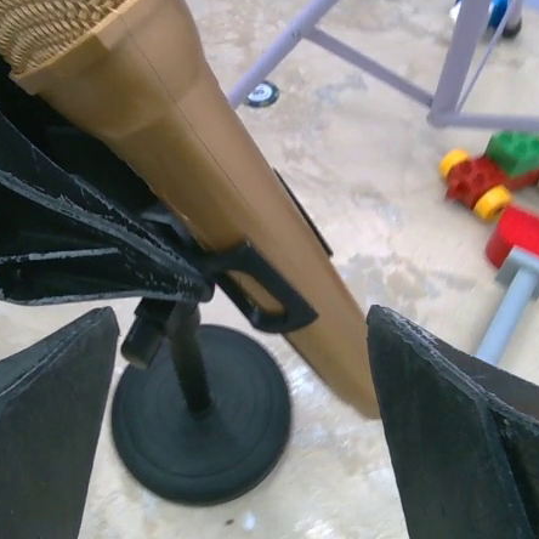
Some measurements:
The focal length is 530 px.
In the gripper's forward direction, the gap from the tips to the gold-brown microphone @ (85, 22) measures 3.5 centimeters.
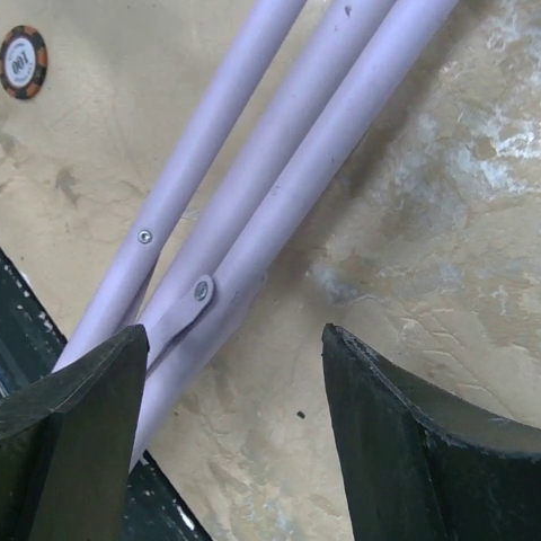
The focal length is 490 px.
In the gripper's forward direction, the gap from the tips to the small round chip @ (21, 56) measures 19.6 centimeters.
